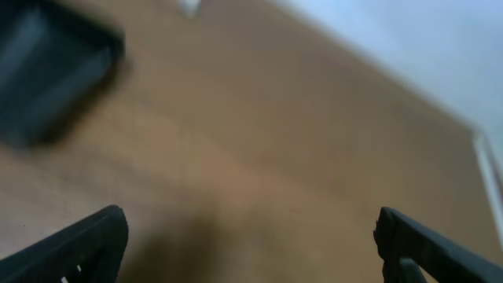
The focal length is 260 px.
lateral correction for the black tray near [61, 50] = Left
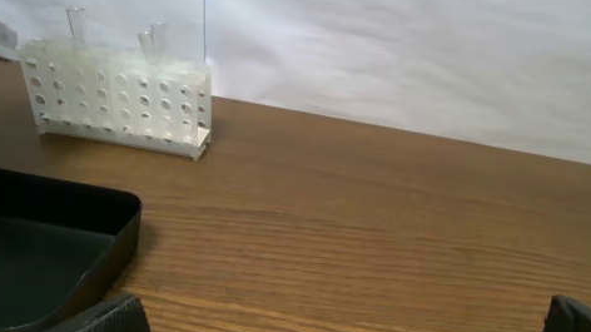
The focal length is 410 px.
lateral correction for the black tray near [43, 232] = Left
